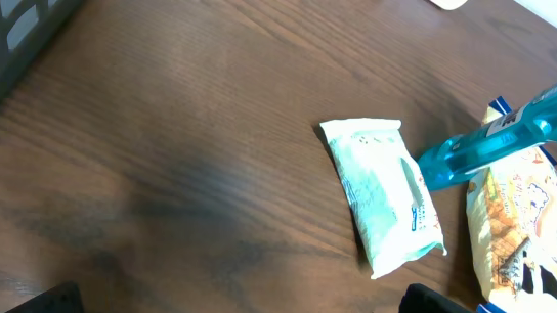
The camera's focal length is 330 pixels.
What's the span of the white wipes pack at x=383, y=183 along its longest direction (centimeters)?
About 11.3 cm
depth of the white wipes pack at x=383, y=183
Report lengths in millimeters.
About 238 mm
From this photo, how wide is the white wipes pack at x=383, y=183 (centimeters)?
About 5.6 cm
